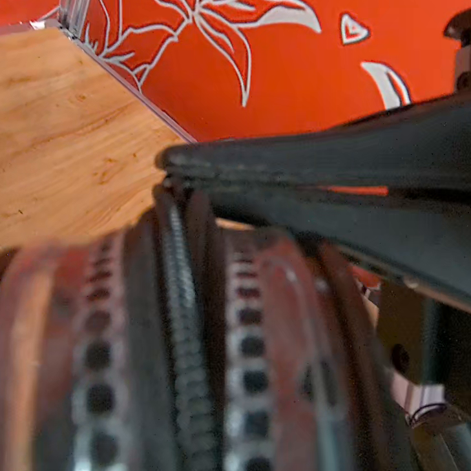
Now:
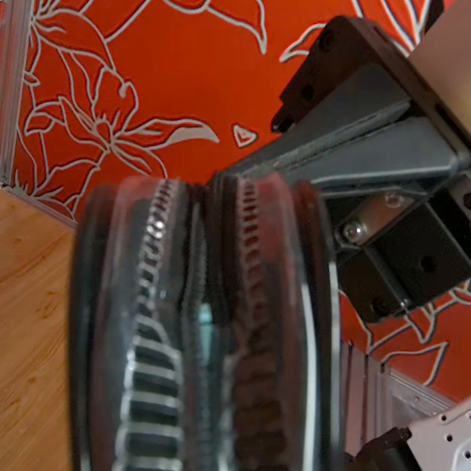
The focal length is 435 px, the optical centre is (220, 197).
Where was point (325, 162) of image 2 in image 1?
moved
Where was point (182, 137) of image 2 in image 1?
[278, 18]
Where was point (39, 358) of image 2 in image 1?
[91, 223]
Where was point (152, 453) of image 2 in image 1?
moved
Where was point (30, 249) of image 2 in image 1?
[93, 109]
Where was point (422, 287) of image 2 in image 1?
moved
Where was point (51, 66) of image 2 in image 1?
out of view
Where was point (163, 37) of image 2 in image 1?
out of view
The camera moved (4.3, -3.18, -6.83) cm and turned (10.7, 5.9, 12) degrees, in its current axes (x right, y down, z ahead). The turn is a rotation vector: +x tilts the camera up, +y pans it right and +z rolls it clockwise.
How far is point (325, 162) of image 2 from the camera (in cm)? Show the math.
Match in image 1: it moved, so can't triangulate
Depth by eye ≈ 12.5 cm
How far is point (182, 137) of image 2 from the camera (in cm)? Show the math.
Match in image 1: (278, 18)
Lens distortion: small, but non-square pixels can throw off triangulation
Depth by eye ≈ 74.4 cm
